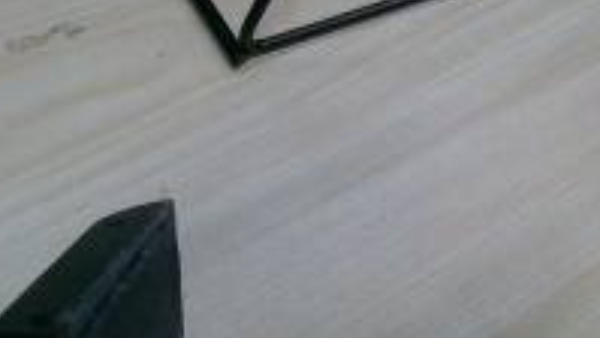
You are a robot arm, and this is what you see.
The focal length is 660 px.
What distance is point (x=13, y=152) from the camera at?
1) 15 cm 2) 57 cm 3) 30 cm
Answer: 1) 15 cm
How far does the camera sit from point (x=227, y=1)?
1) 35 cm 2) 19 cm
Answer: 2) 19 cm
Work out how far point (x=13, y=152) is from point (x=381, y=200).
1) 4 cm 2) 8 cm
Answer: 2) 8 cm
